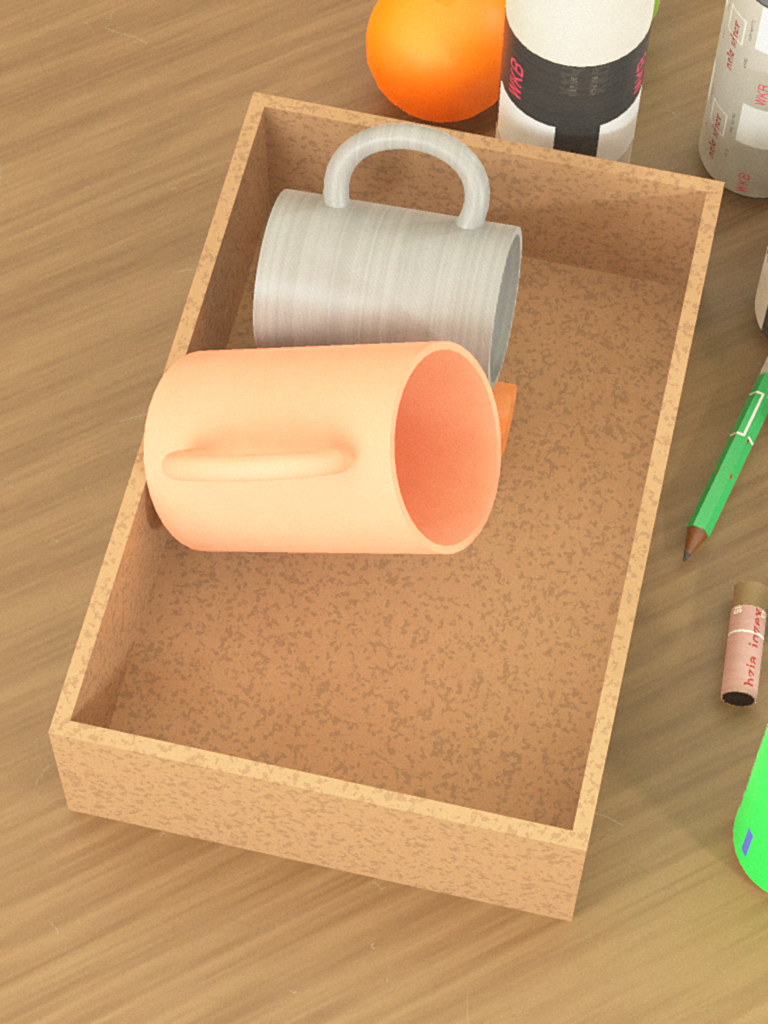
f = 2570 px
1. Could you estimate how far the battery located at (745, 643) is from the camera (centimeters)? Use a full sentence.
In camera coordinates, the battery located at (745, 643) has a depth of 102.6cm.
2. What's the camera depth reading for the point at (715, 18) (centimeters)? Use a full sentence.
From the viewpoint of this photo, the point at (715, 18) is 119.5cm away.
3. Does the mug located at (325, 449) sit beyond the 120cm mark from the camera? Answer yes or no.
No.
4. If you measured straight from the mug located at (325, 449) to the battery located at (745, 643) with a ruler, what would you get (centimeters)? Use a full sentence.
From the mug located at (325, 449) to the battery located at (745, 643) it is 20.7cm.
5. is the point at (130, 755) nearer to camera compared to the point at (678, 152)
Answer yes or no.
Yes.
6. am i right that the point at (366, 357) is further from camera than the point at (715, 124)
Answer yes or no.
No.
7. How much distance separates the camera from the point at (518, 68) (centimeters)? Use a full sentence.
Along the camera's viewing axis, the point at (518, 68) is 105.8cm out.
